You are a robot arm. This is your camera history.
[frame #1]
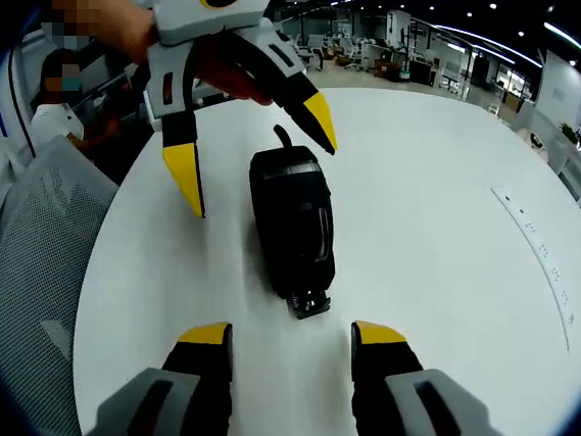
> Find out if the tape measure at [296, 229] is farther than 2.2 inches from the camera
Yes
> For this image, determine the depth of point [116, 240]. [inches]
Around 8 inches
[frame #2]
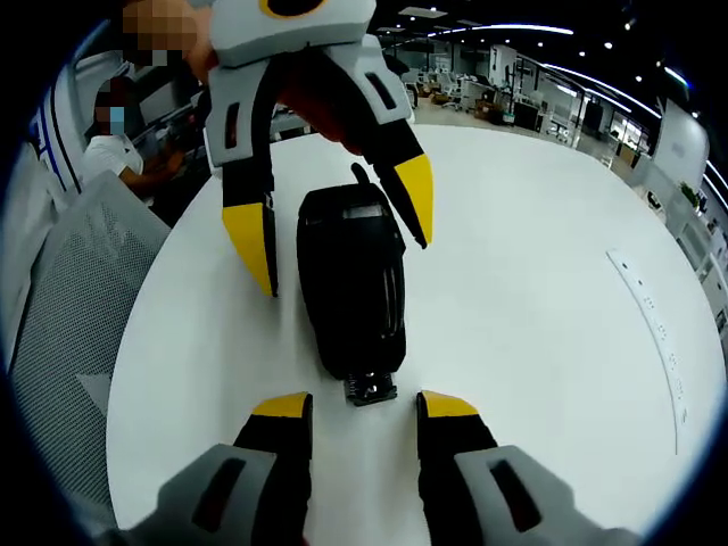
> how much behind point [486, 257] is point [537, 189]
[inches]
Around 3 inches
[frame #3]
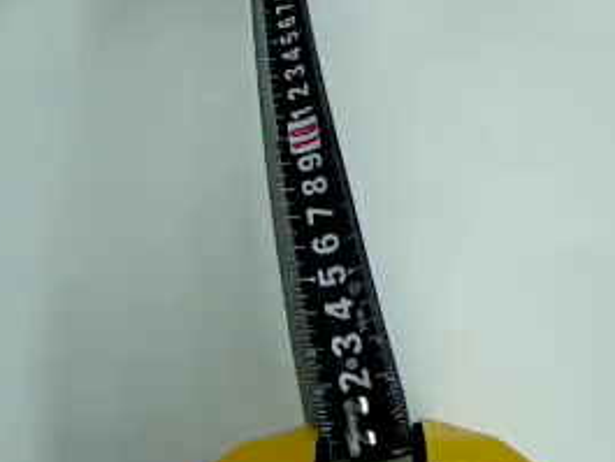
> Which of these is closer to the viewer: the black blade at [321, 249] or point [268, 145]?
The black blade at [321, 249]
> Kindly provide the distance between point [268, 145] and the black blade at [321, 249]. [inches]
Around 2 inches
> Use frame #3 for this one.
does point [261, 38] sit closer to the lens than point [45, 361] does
No
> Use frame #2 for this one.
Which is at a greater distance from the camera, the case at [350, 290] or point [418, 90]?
Point [418, 90]
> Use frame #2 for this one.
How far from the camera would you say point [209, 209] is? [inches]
Around 11 inches
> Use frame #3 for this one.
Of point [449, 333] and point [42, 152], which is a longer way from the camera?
Point [42, 152]
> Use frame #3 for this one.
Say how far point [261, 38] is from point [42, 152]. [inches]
Around 4 inches
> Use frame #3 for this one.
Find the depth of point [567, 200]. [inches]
Around 6 inches
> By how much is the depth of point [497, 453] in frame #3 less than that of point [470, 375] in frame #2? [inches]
2 inches
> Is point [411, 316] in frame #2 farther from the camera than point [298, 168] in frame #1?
Yes
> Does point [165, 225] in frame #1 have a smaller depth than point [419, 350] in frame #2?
No
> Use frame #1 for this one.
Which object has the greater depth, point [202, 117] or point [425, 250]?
Point [202, 117]
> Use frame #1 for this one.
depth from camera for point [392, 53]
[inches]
Around 125 inches
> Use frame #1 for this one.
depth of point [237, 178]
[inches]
Around 10 inches
